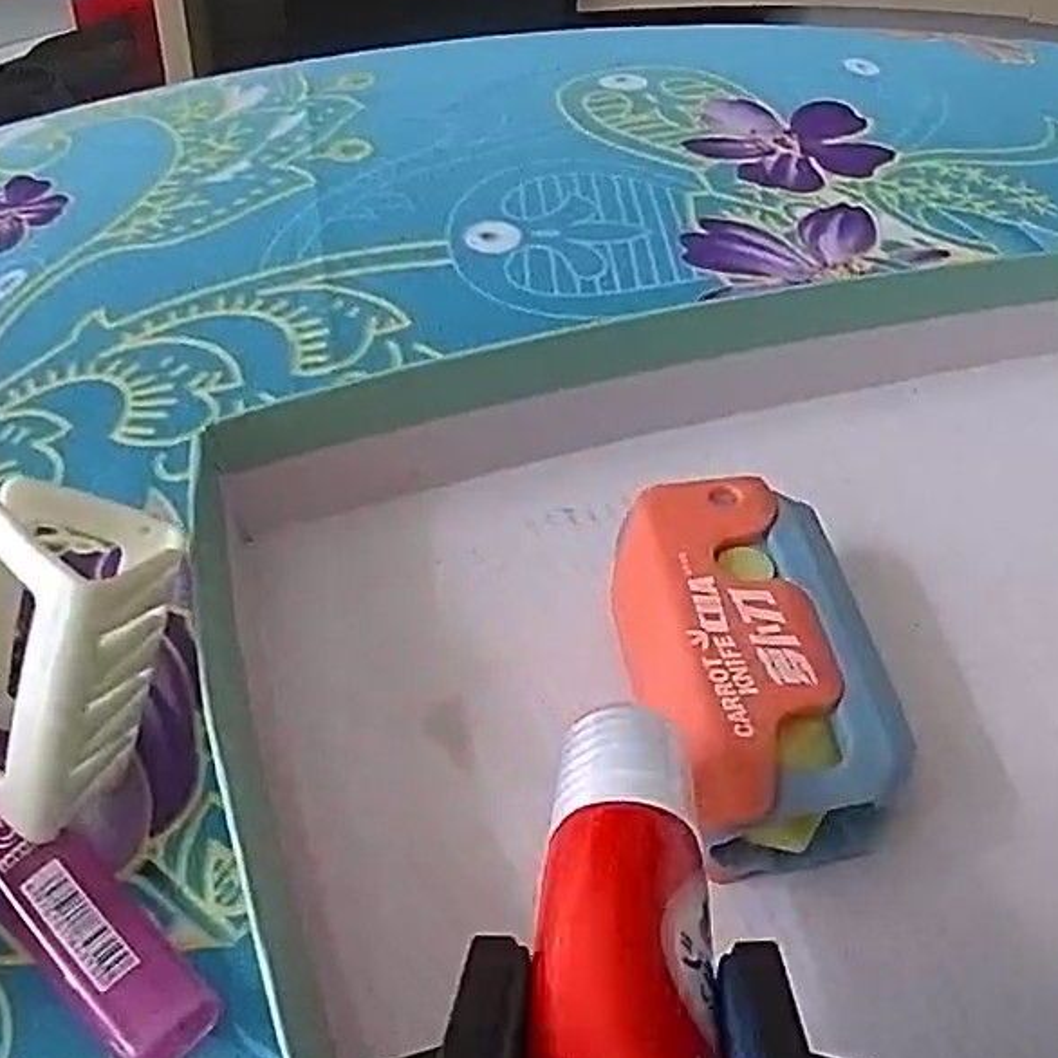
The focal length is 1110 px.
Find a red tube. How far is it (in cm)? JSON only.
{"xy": [614, 997], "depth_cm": 10.8}
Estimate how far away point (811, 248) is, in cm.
28.7
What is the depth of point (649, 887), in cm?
12.0
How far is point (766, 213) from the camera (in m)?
0.29
